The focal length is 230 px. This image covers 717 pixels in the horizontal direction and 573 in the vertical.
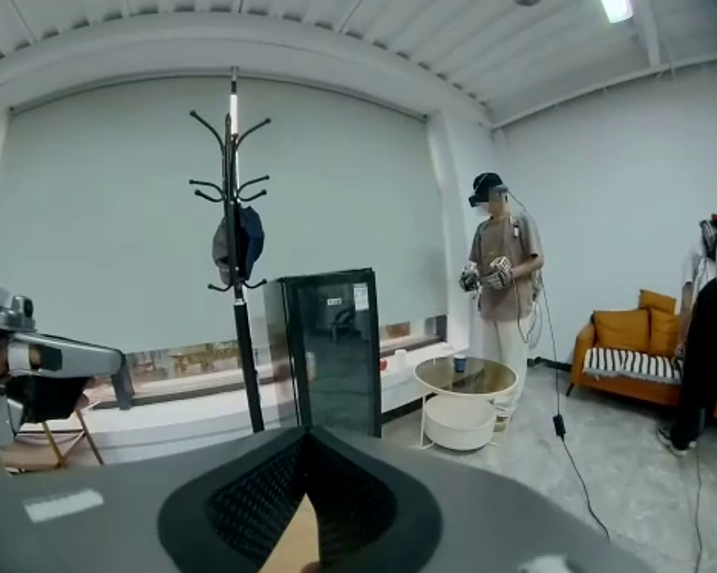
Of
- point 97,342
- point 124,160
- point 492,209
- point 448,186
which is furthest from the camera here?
point 448,186

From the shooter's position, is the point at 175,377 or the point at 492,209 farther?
the point at 492,209

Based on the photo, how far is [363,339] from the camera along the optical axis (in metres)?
0.894

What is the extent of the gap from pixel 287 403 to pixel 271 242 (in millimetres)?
856

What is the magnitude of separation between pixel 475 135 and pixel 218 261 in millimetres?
2586

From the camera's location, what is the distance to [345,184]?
149.7 cm

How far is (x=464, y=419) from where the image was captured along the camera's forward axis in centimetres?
121.7

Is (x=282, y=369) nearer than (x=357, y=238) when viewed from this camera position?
Yes

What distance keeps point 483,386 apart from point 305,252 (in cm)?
119.6

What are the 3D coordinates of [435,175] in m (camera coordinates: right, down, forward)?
(0.700, -0.977, 1.987)

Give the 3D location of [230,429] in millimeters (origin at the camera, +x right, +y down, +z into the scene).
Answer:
(-618, 716, 905)

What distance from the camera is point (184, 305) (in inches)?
39.18

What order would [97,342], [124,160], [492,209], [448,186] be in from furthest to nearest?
1. [448,186]
2. [492,209]
3. [124,160]
4. [97,342]

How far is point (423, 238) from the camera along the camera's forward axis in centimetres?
185.4

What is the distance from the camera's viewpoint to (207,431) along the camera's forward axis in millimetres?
844

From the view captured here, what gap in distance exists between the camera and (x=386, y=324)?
164.4 centimetres

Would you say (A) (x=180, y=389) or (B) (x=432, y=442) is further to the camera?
(B) (x=432, y=442)

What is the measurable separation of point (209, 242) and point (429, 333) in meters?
1.904

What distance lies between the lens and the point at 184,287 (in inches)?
39.36

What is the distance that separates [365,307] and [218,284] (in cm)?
80.2

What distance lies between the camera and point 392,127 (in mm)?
1768

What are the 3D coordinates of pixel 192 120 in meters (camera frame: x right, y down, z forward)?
(-0.920, -1.032, 1.010)

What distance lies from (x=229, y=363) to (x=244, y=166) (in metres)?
1.193
